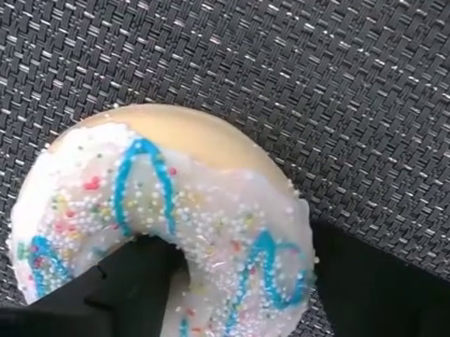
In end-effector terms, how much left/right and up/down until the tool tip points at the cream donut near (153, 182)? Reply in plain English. It needs 2.3 cm left and 2.5 cm up.
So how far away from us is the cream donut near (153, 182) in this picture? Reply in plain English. Somewhere near 8.2 cm.
